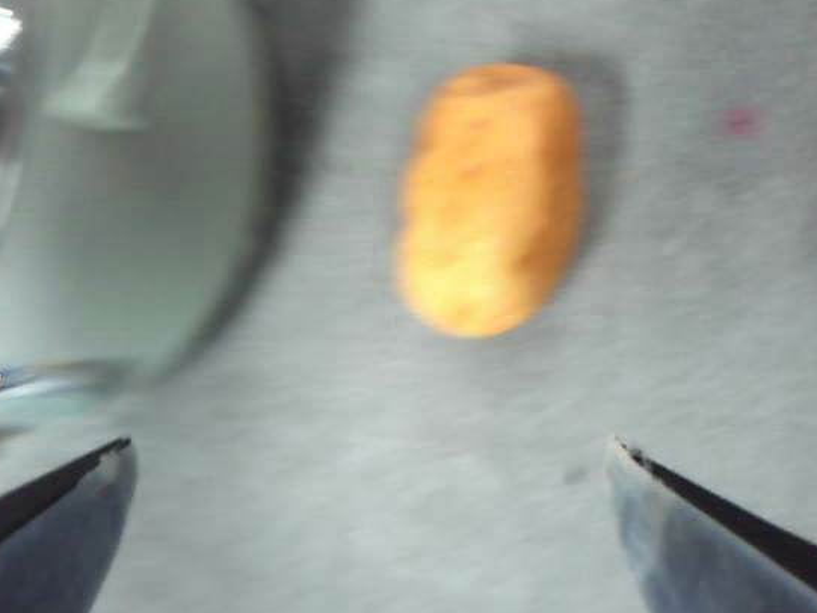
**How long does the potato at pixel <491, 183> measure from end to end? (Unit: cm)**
about 9.4 cm

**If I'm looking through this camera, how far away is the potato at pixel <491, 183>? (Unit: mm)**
about 223 mm

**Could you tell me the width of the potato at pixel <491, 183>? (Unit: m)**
about 0.063 m

